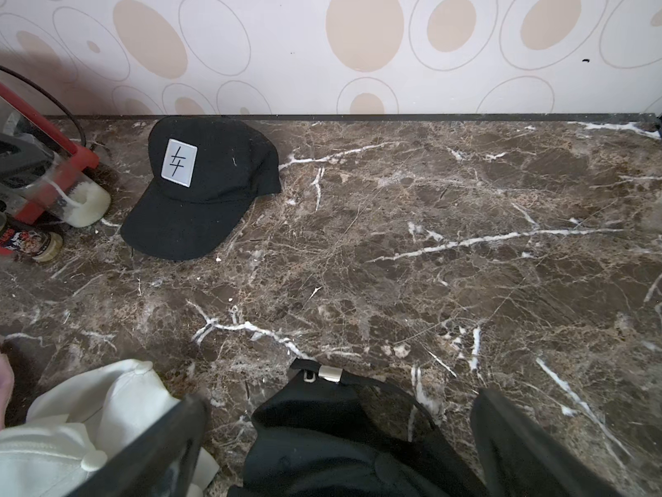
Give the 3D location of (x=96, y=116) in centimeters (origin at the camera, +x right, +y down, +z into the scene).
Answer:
(-46.2, -24.2, 56.6)

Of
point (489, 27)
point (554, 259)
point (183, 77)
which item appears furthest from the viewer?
point (183, 77)

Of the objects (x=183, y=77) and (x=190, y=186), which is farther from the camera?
(x=183, y=77)

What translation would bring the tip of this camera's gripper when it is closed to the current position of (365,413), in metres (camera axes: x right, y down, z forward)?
(0.028, 0.092, 0.161)

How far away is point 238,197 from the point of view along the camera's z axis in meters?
0.38

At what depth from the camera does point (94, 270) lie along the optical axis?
1.265 feet

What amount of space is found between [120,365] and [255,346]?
130mm

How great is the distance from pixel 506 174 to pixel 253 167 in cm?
32.6

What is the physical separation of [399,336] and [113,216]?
1.431ft

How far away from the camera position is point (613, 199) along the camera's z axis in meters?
0.31

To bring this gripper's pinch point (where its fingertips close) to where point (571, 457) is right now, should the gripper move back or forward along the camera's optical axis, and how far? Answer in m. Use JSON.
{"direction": "back", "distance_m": 0.032}

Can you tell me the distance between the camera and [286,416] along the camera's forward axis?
0.24 m

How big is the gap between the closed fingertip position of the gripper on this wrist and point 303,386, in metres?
0.17

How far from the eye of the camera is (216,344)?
1.022 feet

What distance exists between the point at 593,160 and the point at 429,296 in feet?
0.89

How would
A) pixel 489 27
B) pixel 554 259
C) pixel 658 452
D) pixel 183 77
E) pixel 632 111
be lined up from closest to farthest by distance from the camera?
pixel 658 452, pixel 554 259, pixel 489 27, pixel 632 111, pixel 183 77

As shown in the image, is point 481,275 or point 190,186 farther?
point 190,186

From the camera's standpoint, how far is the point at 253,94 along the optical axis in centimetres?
48.5

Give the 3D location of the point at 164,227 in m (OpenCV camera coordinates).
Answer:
(-0.210, -0.025, 0.360)

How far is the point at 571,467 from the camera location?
60 millimetres

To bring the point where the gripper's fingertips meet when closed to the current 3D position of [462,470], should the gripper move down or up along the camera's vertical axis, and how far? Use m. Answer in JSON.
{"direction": "down", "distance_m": 0.116}

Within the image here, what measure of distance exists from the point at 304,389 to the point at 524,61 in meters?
0.46

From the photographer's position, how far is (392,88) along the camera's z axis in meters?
0.43

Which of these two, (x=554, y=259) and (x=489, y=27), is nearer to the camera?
(x=554, y=259)

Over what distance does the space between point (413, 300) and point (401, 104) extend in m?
0.31

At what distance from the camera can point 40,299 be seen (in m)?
0.38

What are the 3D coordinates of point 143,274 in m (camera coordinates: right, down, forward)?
(-0.242, 0.032, 0.370)
